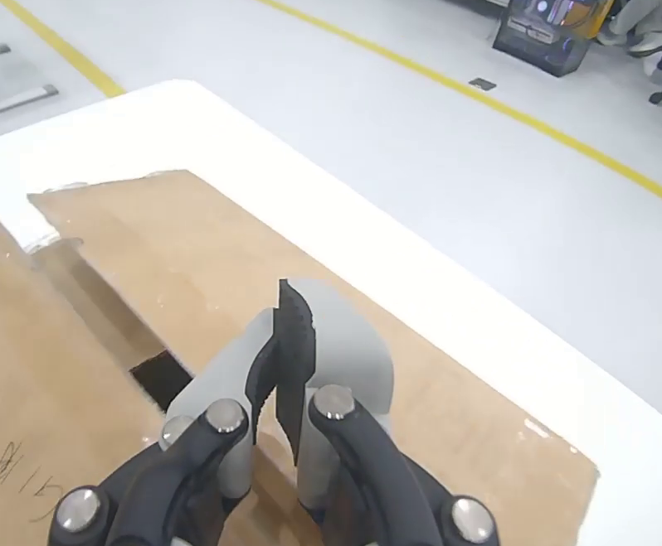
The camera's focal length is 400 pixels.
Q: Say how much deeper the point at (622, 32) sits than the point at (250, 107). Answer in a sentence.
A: It's 0.98 metres deeper.
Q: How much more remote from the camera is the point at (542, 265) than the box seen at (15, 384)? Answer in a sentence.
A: The point at (542, 265) sits 1.26 metres further back.
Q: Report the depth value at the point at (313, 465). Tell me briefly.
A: About 0.08 metres from the camera.
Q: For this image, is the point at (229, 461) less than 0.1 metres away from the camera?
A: Yes.
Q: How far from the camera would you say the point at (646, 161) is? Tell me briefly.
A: Close to 1.97 metres.
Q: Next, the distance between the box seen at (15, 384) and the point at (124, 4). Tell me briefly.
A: Just about 3.43 metres.
